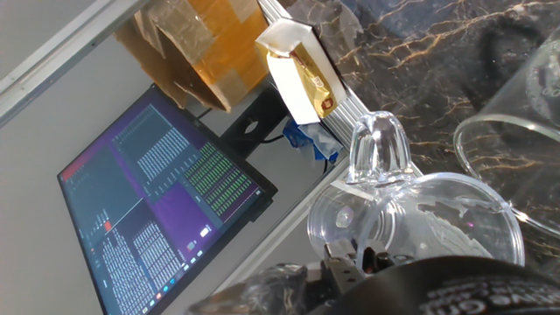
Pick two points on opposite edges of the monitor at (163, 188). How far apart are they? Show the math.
Actual span ≈ 31.9 cm
Edge pixels: (87, 264), (217, 136)
Span in pixels = √((217 − 87)² + (264 − 136)²) = 182 px
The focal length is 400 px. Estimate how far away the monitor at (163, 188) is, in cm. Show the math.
Depth = focal length × actual span / span in pixels = 400 × 31.9 / 182 = 70.1 cm
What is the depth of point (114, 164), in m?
0.848
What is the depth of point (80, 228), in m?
0.776
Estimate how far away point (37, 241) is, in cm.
94.3
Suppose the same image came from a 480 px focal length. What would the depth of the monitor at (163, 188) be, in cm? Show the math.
Depth = focal length × actual span / span in pixels = 480 × 31.9 / 182 = 84.1 cm
